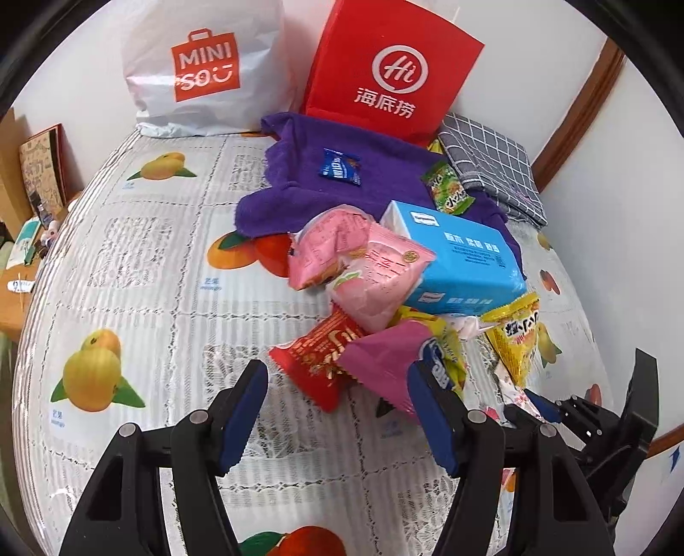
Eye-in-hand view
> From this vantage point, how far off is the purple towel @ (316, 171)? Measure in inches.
About 12 in.
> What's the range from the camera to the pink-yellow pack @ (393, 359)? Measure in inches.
About 5 in.
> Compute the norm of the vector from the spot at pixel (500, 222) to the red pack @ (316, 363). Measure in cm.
About 36 cm.
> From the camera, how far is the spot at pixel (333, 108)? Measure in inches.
About 13 in.
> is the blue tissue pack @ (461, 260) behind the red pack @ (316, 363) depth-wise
Yep.
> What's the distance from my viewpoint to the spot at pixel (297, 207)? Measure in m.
About 0.22 m.
